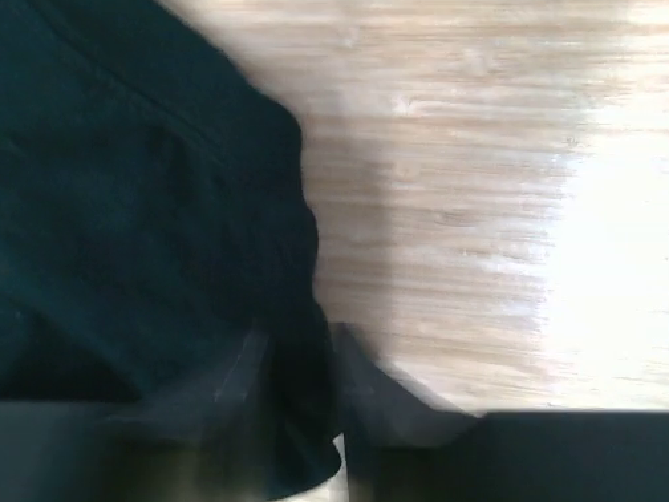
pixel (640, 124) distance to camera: 128 millimeters
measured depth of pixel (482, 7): 127 millimeters
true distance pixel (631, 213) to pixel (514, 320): 40 millimeters
